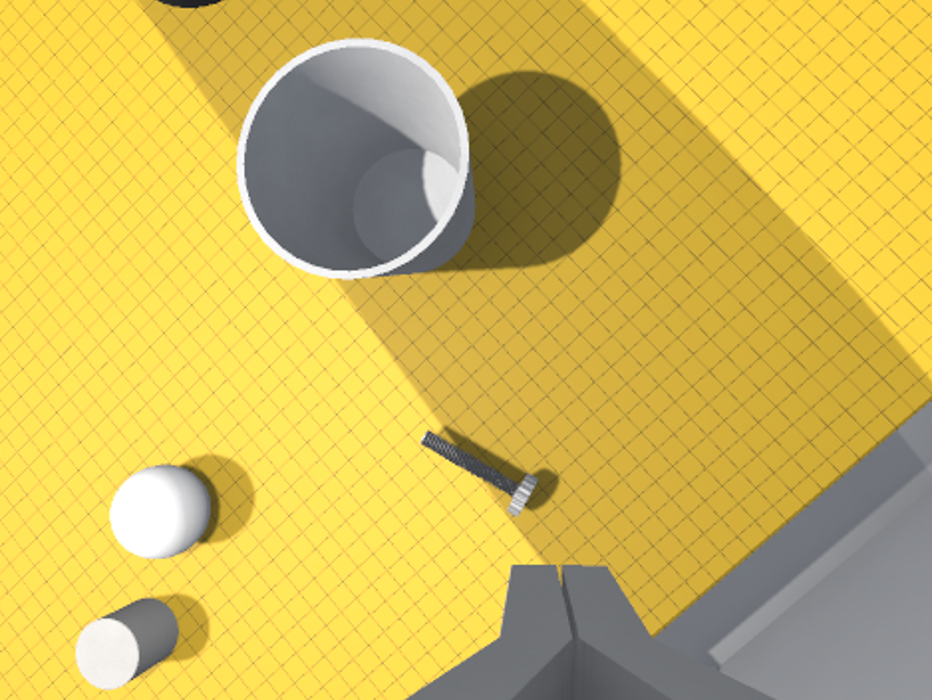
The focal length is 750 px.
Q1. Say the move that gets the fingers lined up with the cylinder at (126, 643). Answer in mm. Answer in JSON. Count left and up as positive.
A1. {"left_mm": 176, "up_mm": -104}

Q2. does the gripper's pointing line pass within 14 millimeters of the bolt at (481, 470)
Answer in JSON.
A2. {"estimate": false}

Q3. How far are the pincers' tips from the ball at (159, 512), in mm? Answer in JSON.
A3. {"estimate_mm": 263}

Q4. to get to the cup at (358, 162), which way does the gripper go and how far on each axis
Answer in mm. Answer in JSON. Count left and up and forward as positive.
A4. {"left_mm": 73, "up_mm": 113, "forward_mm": 237}

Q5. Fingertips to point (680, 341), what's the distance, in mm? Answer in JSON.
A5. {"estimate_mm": 234}

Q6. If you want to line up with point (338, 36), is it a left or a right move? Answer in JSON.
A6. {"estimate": "left"}

